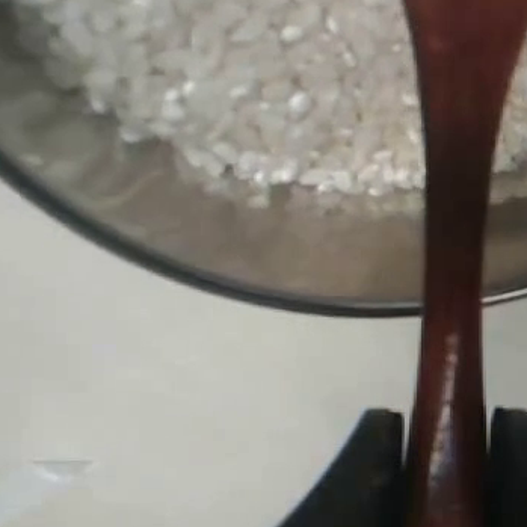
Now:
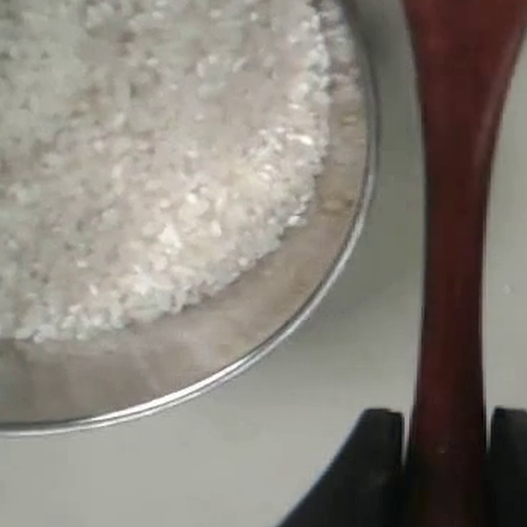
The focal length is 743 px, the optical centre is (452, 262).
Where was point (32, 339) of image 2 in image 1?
[317, 186]
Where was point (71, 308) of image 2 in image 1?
[377, 155]
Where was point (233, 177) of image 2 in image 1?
out of view
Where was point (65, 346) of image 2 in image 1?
[355, 202]
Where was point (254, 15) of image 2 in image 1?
out of view
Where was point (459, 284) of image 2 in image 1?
moved
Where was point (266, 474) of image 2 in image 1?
[399, 352]
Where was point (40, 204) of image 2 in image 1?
[391, 7]
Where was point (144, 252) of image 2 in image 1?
hidden
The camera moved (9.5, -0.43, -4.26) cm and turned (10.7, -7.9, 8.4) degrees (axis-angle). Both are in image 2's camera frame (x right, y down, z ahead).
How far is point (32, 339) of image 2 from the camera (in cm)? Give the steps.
Same point in image 1: (317, 186)
Lens distortion: too large to triangulate
Depth by eye: about 18.0 cm
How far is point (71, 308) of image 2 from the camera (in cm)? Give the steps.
Same point in image 1: (377, 155)
Lens distortion: small
Without the rotation = (377, 155) rotated by (-10.7, 7.9, -8.4) degrees = (475, 299)
Parallax in x = 475 - 71 = 404 px
Pixels from centre = 475 - 452 = 23 px
Depth = (focal length * move right - pixels from centre * move ahead) / parallax = (743 * 9.5 - 23 * (-4.26)) / 404 = (7058.5 - (-97.98)) / 404 = 7156.48 / 404 = 17.7 cm
